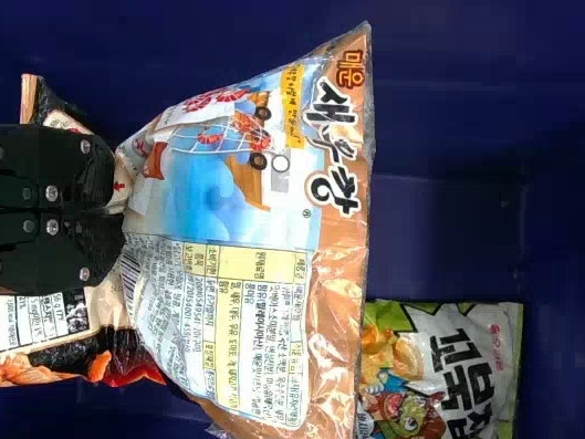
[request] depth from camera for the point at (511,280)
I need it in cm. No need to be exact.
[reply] The estimated depth of the point at (511,280) from the camera is 26 centimeters.
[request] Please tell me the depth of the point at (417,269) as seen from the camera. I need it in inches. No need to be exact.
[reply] Along the camera's viewing axis, the point at (417,269) is 10 inches out.
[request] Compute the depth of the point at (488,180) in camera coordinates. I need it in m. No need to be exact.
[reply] The camera sees the point at (488,180) at a depth of 0.27 meters.
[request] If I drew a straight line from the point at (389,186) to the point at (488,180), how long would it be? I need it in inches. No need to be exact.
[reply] Between the point at (389,186) and the point at (488,180), the distance is 2 inches.
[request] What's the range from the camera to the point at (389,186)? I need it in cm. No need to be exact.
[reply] The point at (389,186) sits 27 centimeters from the camera.
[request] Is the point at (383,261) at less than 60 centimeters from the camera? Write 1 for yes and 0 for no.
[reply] 1
